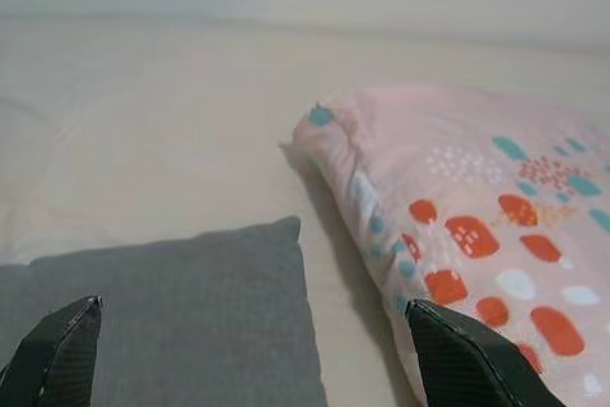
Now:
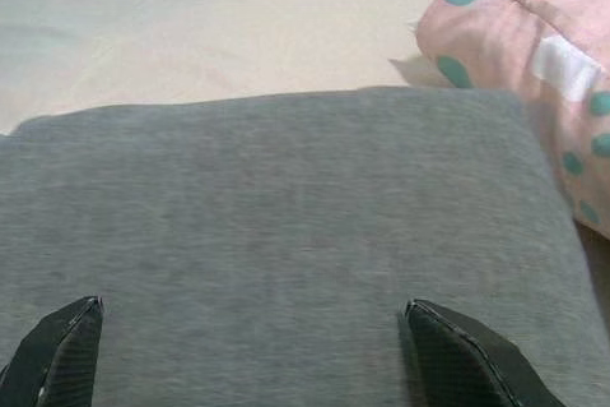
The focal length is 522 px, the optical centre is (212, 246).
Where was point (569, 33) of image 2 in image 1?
[368, 172]
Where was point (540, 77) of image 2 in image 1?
[353, 196]
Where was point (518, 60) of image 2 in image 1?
[344, 181]
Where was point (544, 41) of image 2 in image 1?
[356, 174]
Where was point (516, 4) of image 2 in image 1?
[346, 138]
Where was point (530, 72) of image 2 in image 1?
[349, 191]
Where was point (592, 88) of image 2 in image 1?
[374, 213]
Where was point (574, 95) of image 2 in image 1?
[366, 214]
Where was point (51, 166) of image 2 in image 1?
hidden
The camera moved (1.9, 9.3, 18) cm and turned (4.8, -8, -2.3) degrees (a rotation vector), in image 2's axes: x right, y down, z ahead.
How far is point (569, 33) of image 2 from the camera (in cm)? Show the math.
Same point in image 1: (368, 172)
Lens distortion: small
Without the rotation = (368, 172) rotated by (-4.8, 8, 2.3) degrees = (452, 222)
Shift in y = 222 − 33 = 189 px
Pixels from centre = 222 − 246 = -24 px
Depth = (focal length × move down − pixels from centre × move ahead) / shift = (522 × 9.3 − (-24) × 18) / 189 = (4854.6 − (-432)) / 189 = 5286.6 / 189 = 28.0 cm
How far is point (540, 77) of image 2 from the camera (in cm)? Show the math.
Same point in image 1: (353, 196)
Lens distortion: small
Without the rotation = (353, 196) rotated by (-4.8, 8, 2.3) degrees = (435, 246)
Shift in y = 246 − 77 = 169 px
Pixels from centre = 246 − 246 = 0 px
Depth = (focal length × move down − pixels from centre × move ahead) / shift = (522 × 9.3 − 0 × 18) / 169 = (4854.6 − 0) / 169 = 4854.6 / 169 = 28.7 cm
